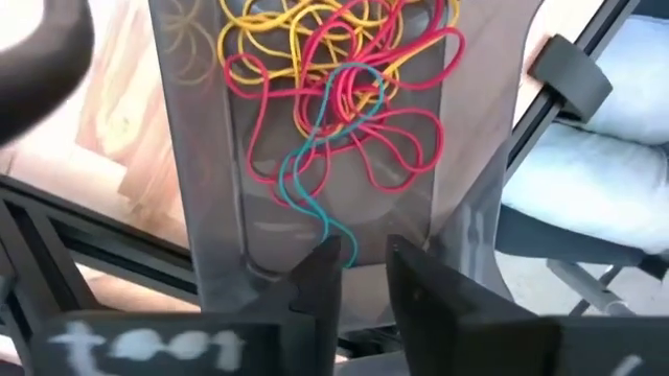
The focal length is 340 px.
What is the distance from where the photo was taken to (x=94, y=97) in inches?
6.48

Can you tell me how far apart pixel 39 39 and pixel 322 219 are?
0.164 metres

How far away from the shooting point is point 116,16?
15.6 cm

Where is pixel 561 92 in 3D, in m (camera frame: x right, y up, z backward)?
(0.138, 0.061, -0.205)

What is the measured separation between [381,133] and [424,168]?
0.038 meters

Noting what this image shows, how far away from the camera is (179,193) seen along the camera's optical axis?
188 millimetres

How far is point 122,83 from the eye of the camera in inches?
6.50

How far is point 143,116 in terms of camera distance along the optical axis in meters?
0.172

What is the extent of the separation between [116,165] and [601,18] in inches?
11.56

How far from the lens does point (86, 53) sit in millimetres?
158

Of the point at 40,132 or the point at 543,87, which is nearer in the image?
the point at 40,132

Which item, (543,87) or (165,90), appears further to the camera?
(543,87)

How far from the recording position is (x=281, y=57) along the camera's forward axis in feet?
0.565

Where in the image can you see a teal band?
[297, 182]

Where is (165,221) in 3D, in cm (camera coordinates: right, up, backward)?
(-9.7, -1.7, -19.2)

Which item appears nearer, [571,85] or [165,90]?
[165,90]

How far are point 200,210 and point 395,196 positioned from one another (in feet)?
0.386

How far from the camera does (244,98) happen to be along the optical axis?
17.8 centimetres
